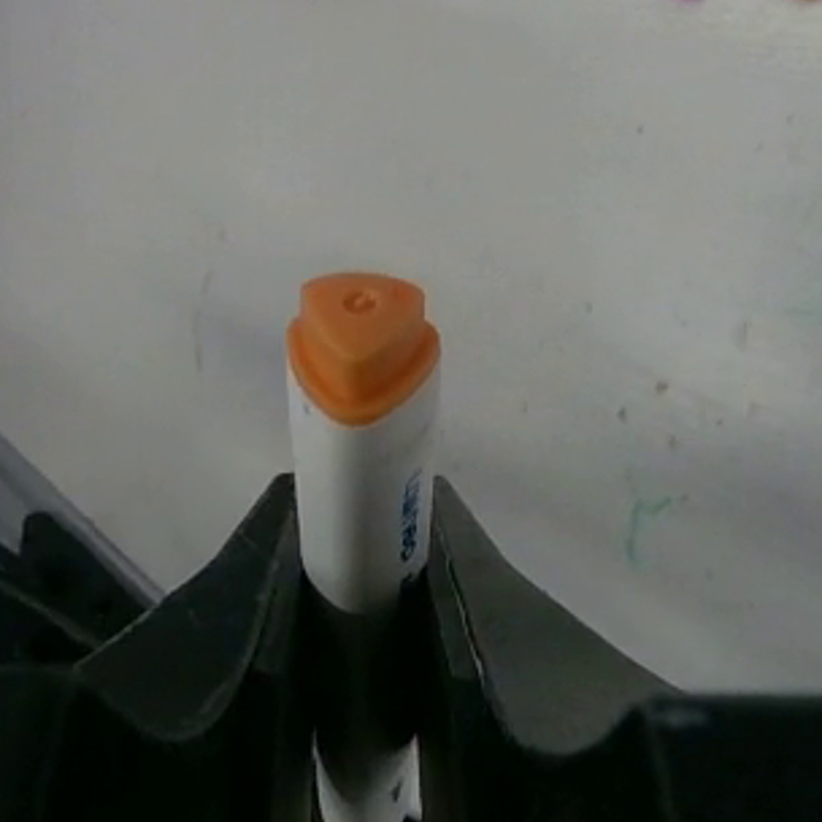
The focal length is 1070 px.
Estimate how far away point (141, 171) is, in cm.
50.4
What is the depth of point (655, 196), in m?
0.301
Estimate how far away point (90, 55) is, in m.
0.538
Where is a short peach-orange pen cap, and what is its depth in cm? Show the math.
Position in the image: (363, 342)
Opposite edges: (287, 350), (439, 350)
Span in pixels = 439 - 287 = 152 px
True span ~ 1.4 cm
Distance from the camera = focal length * true span / span in pixels = 1070 * 1.4 / 152 = 9.9 cm
